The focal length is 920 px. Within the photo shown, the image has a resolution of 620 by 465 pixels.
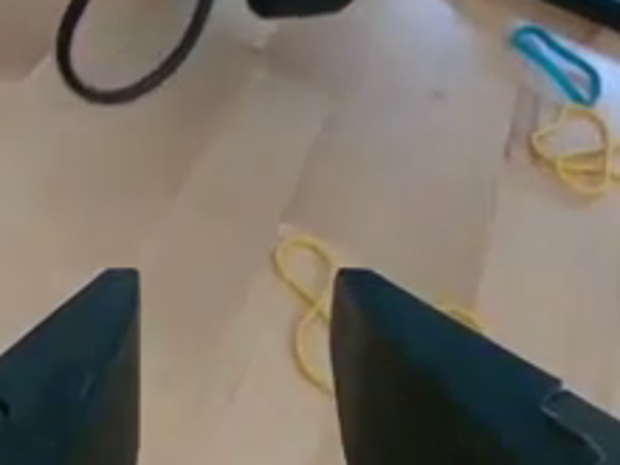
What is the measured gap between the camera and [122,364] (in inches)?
3.23

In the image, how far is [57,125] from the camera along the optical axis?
413 mm

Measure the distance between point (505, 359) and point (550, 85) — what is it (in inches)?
20.33

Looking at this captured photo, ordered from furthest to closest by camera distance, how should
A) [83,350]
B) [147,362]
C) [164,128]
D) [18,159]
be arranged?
[164,128] → [18,159] → [147,362] → [83,350]

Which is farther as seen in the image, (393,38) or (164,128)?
(393,38)

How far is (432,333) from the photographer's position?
9.1 cm

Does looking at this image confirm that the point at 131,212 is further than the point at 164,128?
No

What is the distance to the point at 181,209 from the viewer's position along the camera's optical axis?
0.405 metres

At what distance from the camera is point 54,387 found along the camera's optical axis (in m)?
0.072

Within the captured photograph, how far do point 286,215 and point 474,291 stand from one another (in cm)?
9.2

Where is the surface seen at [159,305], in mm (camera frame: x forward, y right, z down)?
(368, -62, 29)

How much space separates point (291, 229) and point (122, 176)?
0.081m

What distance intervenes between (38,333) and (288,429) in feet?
0.909

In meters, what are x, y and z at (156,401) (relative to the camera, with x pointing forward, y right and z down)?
(0.338, -0.058, 0.062)

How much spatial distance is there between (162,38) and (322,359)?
0.203 metres

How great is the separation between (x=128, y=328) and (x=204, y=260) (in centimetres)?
30.3

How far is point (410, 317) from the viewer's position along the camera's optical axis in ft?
0.311

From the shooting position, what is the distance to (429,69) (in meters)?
0.546

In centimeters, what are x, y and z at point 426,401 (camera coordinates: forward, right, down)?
(8.1, 0.9, 1.4)

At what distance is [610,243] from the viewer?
49.4cm

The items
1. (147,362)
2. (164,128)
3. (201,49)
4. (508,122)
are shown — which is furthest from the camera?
(508,122)

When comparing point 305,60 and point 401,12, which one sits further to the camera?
point 401,12

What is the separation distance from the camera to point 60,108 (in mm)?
421
